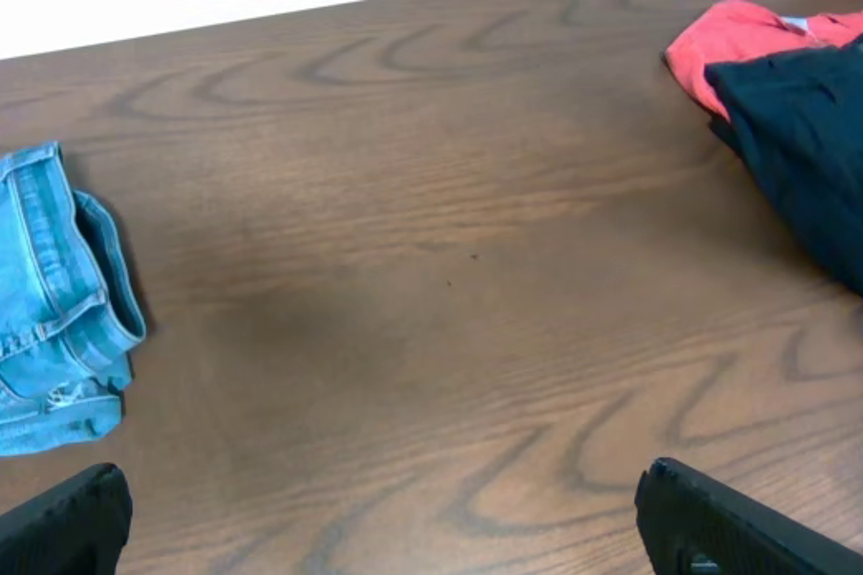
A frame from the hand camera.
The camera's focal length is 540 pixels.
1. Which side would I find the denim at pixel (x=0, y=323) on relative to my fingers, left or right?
left
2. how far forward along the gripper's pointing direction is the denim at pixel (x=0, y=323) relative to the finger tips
25.3 cm
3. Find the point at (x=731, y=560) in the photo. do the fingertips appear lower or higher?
higher
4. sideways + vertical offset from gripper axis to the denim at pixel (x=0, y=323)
26.7 cm left / 10.6 cm down
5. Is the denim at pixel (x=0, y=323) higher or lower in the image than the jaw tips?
higher
